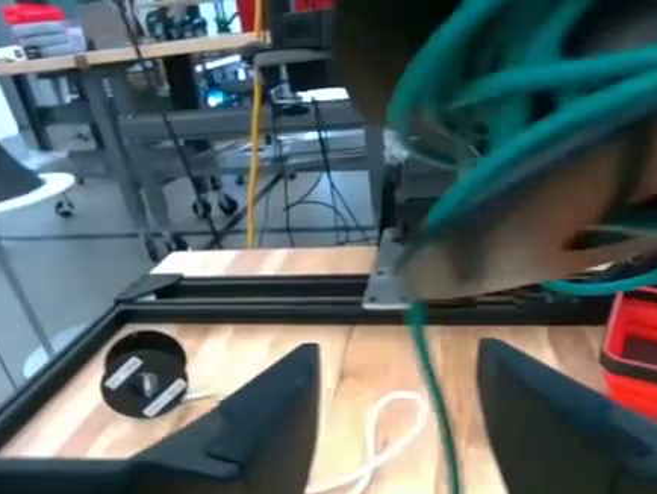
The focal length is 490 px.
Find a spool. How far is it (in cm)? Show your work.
Position in the image: (146, 376)
Edges: (143, 331), (143, 417)
Size in the image = 417 - 331 = 86 px
True size: about 7.2 cm
Depth = focal length * true size / size in the image = 490 * 7.2 / 86 = 41.0 cm
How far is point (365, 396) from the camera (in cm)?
41.4
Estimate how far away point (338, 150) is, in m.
2.010
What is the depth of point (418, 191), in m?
0.423
